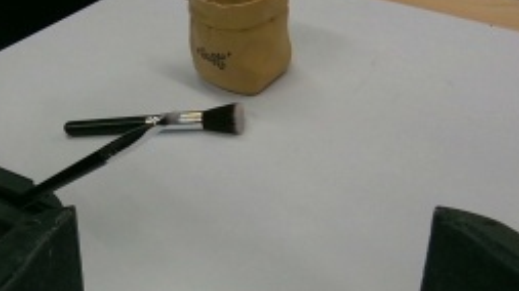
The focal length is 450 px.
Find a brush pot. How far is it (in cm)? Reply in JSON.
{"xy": [238, 21], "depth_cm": 31.8}
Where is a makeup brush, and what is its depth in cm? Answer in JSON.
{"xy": [220, 119], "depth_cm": 33.1}
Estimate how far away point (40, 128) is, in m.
0.385
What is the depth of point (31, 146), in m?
0.369
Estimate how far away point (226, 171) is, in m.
0.310
